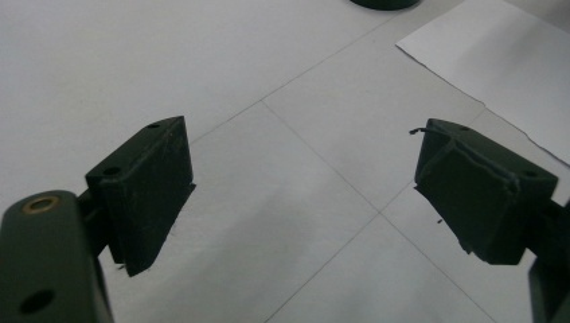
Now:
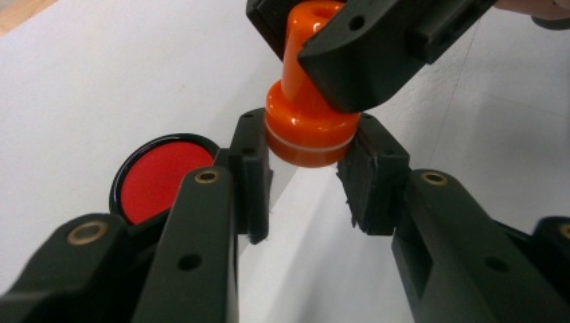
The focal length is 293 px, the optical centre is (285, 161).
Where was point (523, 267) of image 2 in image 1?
on the gripper
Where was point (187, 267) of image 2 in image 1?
on the gripper
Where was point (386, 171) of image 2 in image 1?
on the gripper
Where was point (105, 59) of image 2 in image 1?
out of view
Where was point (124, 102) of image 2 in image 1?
out of view
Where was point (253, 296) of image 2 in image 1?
[434, 44]
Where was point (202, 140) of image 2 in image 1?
out of view
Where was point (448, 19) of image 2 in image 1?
out of view
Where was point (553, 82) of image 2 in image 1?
out of view
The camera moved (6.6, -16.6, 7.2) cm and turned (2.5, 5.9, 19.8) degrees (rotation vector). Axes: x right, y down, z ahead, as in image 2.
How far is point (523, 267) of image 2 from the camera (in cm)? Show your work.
In image 1: it moves with the camera, so can't triangulate
Depth by eye ≈ 5.2 cm
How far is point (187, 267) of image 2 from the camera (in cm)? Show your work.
In image 1: it moves with the camera, so can't triangulate
Depth by eye ≈ 5.3 cm
